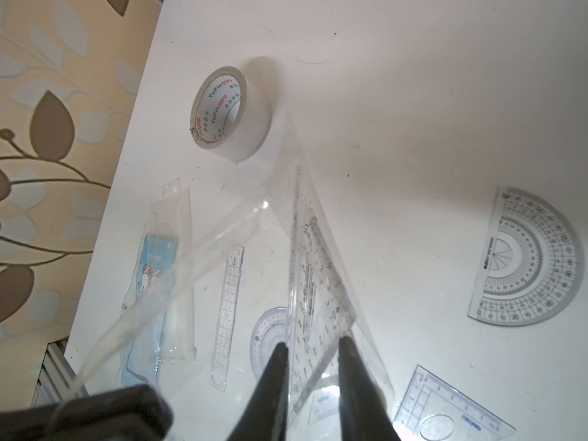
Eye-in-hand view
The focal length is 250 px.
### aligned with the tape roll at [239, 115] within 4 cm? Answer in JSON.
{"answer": false}

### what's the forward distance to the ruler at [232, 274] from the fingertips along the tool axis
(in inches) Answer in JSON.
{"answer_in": 7.2}

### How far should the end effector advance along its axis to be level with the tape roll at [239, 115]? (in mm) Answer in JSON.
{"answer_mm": 231}

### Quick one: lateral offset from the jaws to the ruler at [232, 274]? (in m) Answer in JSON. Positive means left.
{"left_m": 0.097}

